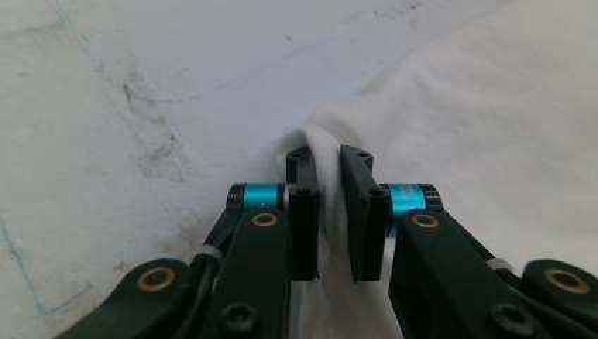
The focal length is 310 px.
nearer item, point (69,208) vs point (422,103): point (69,208)
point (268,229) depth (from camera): 69 mm
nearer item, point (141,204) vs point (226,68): point (141,204)
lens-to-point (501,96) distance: 156 mm
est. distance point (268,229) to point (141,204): 58 mm
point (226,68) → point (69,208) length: 86 mm
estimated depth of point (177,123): 124 mm
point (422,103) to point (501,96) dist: 49 mm
